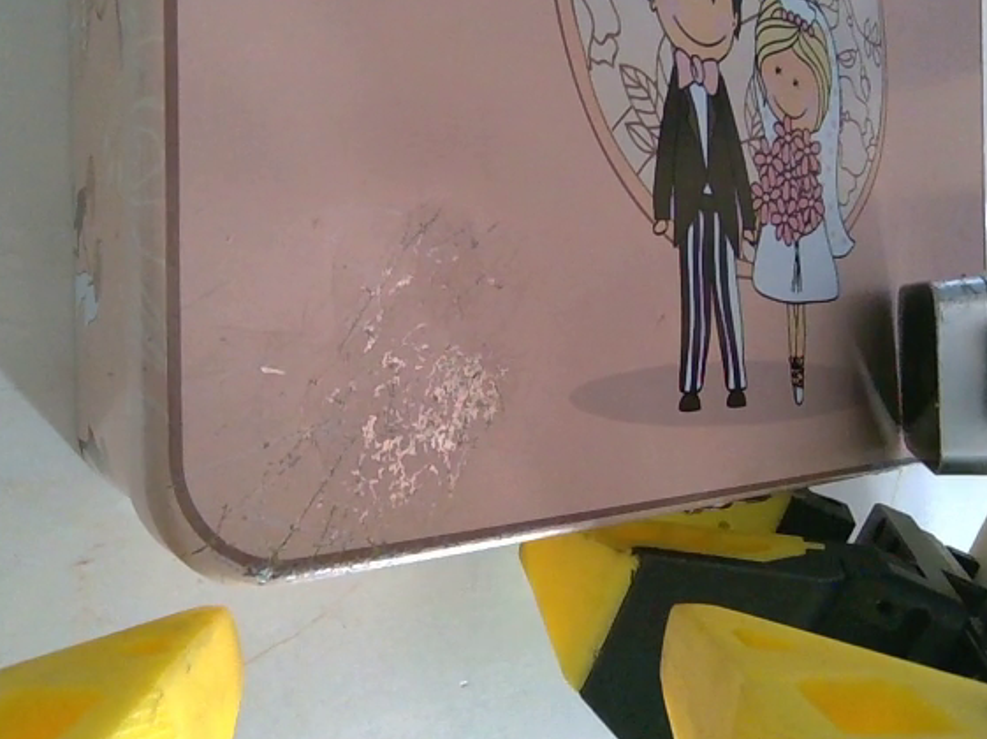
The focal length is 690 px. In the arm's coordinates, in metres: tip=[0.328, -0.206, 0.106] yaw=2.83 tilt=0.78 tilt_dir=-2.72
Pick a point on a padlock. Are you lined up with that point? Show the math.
Padlock: at (952, 372)
Where the gripper would land if lowered vertically: (427, 631)
Offset right in the picture ≈ 0.120 m
Offset up in the picture ≈ 0.038 m
Picture right, in the arm's axes = (cos(yaw), sin(yaw)) = (cos(2.83), sin(2.83)) = (-0.952, 0.307)
Picture up, in the arm's axes = (-sin(yaw), cos(yaw)) = (-0.307, -0.952)
Move = offset right * picture right + offset up * picture up = 0.120 * (-0.952, 0.307) + 0.038 * (-0.307, -0.952) = (-0.126, 0.001) m
New position = tip + move = (0.328, -0.206) + (-0.126, 0.001) = (0.202, -0.205) m
Length of the move = sqrt((-0.126)^2 + 0.001^2) = 0.126 m
Lined up (within 0.02 m)? 0.126 >= 0.02, so no
